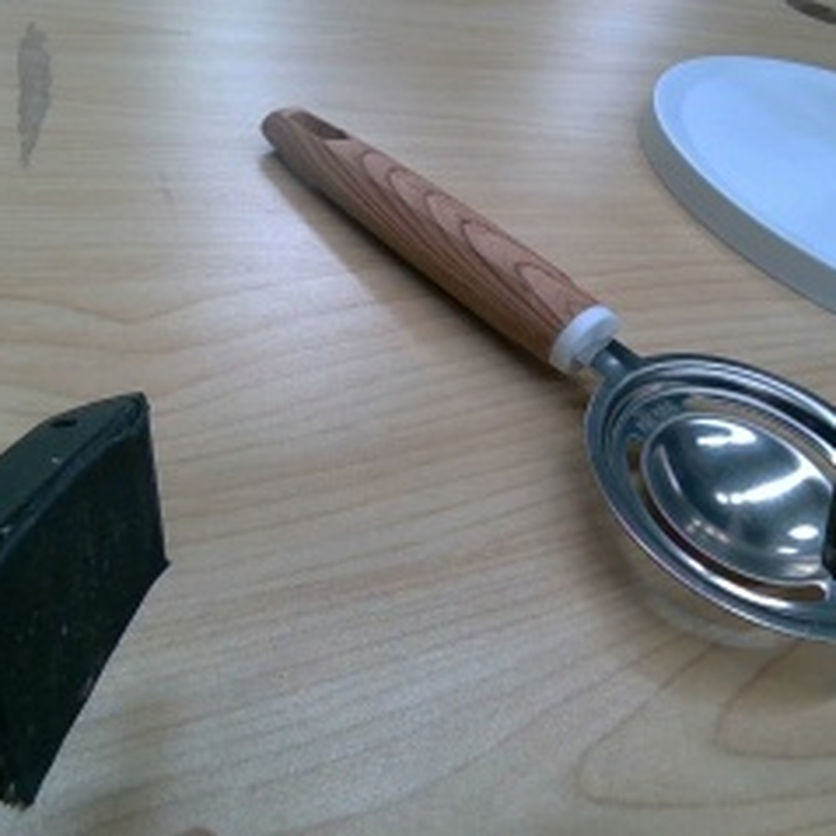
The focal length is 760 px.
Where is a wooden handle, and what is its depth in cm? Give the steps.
Position in the image: (470, 257)
Edges: (412, 262), (457, 203)
Apparent size = sqrt((457 - 412)^2 + (262 - 203)^2) = 74 px
True size ≈ 1.9 cm
Distance from the camera = focal length * true size / apparent size = 760 * 1.9 / 74 = 19.5 cm
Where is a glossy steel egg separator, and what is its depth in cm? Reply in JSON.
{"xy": [711, 438], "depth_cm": 15.9}
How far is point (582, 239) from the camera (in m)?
0.230
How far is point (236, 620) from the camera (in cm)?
12.4
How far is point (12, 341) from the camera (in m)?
0.156
